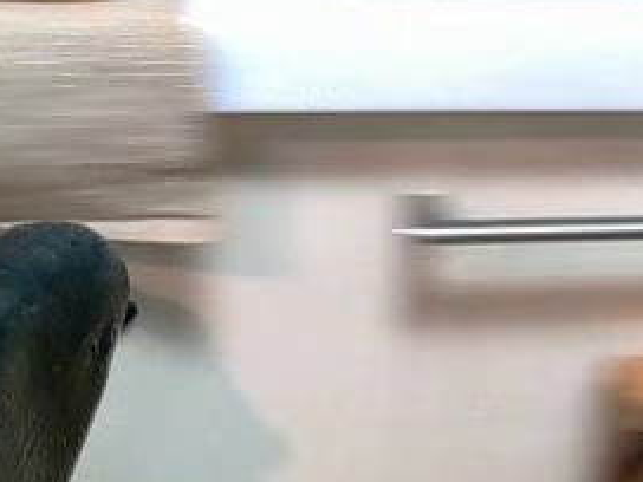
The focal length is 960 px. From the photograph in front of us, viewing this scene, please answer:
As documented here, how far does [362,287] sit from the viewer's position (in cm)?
41.7

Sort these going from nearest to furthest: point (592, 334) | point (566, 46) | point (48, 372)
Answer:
point (48, 372) → point (566, 46) → point (592, 334)

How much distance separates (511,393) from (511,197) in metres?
0.107

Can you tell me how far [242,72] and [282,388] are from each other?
0.160 m

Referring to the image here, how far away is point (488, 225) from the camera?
38.9 cm

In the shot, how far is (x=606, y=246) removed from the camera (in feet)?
1.346

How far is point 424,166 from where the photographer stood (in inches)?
15.28

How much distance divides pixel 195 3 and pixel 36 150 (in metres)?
0.081

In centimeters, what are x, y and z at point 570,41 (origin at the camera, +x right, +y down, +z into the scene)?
(9.7, -7.7, 35.9)

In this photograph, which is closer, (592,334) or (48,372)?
(48,372)

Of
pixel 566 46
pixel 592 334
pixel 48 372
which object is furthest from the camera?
pixel 592 334

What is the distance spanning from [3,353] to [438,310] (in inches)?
14.25

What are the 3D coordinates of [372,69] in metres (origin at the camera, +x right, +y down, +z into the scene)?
(0.019, -0.065, 0.356)

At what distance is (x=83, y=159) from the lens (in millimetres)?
341

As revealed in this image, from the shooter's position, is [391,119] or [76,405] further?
[391,119]

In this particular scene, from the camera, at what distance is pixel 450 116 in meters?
0.376

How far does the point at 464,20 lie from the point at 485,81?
0.088ft

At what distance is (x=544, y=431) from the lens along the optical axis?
467mm

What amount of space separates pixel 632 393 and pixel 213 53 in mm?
235

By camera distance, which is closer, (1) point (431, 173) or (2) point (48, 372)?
(2) point (48, 372)

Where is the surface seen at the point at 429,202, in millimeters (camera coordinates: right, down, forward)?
(45, -17, 397)

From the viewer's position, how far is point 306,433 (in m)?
0.458

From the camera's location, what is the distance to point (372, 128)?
377 millimetres
